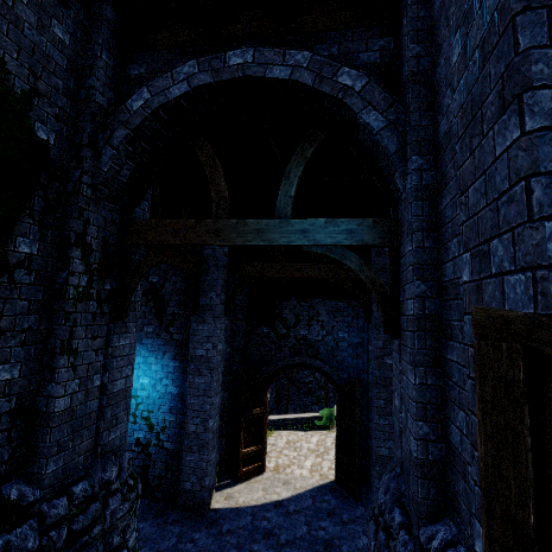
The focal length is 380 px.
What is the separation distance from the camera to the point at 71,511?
523cm

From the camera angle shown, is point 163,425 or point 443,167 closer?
point 443,167

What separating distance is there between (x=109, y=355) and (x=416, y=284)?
189 inches

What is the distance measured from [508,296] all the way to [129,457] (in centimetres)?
688

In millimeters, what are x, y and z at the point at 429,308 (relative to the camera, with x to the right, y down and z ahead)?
(1685, 332, 4335)

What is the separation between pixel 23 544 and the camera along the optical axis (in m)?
4.43

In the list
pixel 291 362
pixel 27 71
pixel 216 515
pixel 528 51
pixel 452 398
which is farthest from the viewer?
pixel 291 362

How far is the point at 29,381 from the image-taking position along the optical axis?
195 inches

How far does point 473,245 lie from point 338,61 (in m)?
4.17

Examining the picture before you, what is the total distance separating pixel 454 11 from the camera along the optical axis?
99.1 inches

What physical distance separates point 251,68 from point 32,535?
647 centimetres

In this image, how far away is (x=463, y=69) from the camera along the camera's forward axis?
2.34 metres

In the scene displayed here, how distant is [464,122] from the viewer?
2343 mm

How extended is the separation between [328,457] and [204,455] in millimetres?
6490

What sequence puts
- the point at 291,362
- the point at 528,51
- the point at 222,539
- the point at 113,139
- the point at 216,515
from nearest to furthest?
the point at 528,51 < the point at 113,139 < the point at 222,539 < the point at 216,515 < the point at 291,362

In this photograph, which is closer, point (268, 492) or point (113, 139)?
point (113, 139)

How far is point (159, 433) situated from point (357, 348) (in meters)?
7.01

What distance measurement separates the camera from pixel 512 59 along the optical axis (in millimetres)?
1653

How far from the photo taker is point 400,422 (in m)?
5.38

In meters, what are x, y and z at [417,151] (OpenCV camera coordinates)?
(1.68, -1.51, 4.49)

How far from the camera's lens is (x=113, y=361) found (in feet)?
20.6

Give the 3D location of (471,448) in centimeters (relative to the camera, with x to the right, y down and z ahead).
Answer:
(113, 98, 236)
